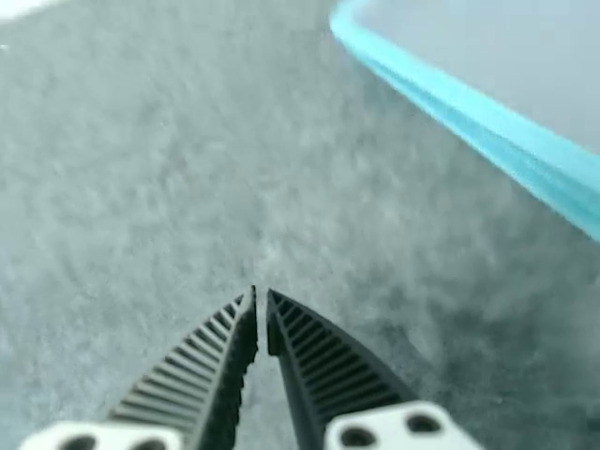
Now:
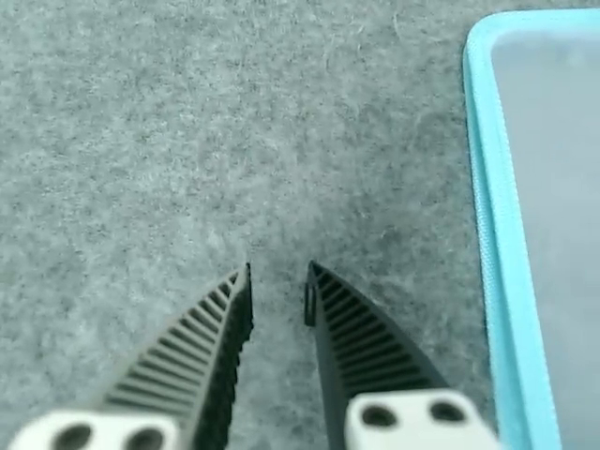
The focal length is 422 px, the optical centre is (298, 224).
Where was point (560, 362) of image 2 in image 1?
out of view
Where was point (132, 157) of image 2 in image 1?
[290, 129]
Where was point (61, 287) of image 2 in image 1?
[254, 225]
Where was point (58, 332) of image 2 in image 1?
[256, 255]
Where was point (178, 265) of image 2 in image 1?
[337, 192]
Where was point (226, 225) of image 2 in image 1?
[370, 155]
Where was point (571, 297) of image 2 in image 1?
out of view
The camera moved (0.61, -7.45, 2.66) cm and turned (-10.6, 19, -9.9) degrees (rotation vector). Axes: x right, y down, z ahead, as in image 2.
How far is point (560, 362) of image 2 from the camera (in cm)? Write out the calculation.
Same point in image 1: out of view, so can't triangulate
Depth by eye: about 16.8 cm
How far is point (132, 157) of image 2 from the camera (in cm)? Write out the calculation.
Same point in image 1: (290, 129)
Lens distortion: small
Without the rotation = (290, 129) rotated by (10.6, -19, 9.9) degrees = (165, 20)
Disparity in y = 20 - 157 = -137 px
Pixels from centre = 20 - 224 = -204 px
Depth = (focal length * move down - pixels from centre * move ahead) / disparity = (422 * (-7.45) - (-204) * 2.66) / (-137) = (-3143.9 - (-542.64)) / (-137) = -2601.26 / (-137) = 19.0 cm
